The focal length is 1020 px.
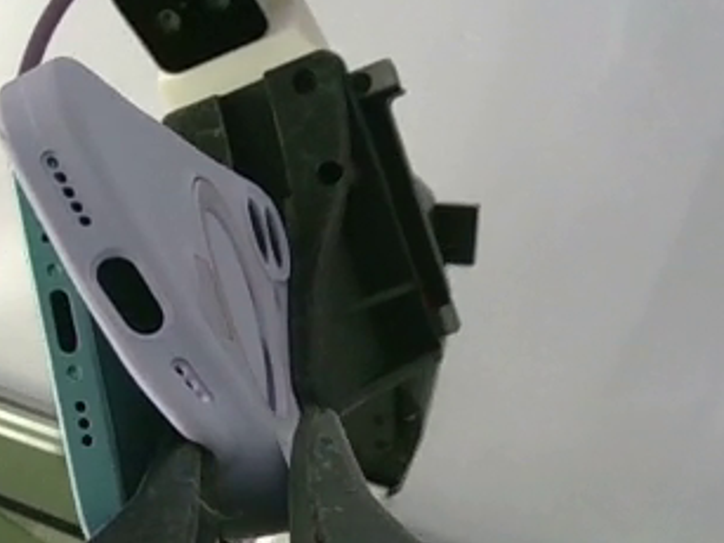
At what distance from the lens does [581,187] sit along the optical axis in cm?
75.2

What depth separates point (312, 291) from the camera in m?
0.266

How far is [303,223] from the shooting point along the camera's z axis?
28.4cm

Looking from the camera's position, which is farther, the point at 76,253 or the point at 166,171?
the point at 166,171

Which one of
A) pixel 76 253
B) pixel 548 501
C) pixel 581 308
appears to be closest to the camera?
pixel 76 253

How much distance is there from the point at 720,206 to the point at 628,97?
103mm

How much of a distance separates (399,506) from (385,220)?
25.52 inches

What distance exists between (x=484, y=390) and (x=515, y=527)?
0.474 feet

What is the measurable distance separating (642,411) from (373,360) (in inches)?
22.67

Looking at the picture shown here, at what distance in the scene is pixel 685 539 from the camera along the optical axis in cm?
87.7

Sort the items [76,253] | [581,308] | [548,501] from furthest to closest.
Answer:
1. [548,501]
2. [581,308]
3. [76,253]

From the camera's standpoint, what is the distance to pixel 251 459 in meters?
0.116

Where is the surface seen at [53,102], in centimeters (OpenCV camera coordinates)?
(-4.2, -2.3, 13.5)

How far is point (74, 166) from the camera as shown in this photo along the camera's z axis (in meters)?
0.134

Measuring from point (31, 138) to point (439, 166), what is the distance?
0.641 meters

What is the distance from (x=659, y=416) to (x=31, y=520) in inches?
20.45

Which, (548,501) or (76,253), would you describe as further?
(548,501)

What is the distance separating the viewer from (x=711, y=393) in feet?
2.650

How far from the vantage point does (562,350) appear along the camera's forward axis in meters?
0.814

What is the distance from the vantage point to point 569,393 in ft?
2.726

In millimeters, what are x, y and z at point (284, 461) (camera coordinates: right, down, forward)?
(-9, 22, 115)

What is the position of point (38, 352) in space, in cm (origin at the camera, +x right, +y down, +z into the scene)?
(-30.0, 7.5, 91.7)
